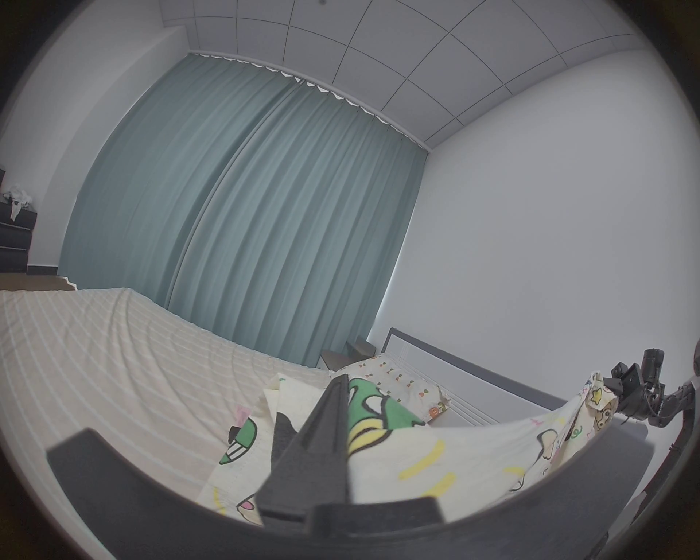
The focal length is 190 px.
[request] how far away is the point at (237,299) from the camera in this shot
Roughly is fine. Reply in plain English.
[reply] The point at (237,299) is at a depth of 130 cm.
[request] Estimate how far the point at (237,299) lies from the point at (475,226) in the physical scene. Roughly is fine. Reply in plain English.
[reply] The distance separating the point at (475,226) and the point at (237,299) is roughly 170 cm.
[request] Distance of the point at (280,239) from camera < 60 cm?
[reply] no
